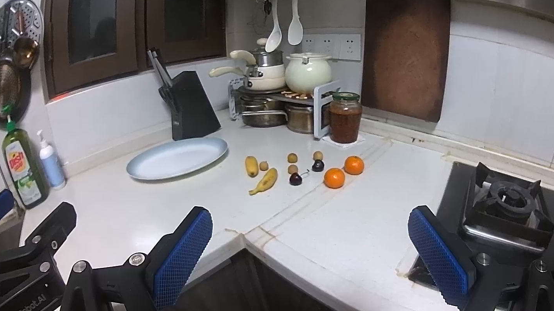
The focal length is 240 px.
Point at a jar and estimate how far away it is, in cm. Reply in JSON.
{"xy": [346, 110], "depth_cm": 69.4}
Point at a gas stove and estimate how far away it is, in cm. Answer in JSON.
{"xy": [484, 200], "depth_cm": 34.4}
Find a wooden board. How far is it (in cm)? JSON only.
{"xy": [406, 32], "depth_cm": 61.9}
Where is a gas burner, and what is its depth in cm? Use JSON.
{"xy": [505, 211], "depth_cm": 33.1}
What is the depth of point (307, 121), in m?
0.800
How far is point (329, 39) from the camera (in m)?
0.816
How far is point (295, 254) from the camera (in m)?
0.345
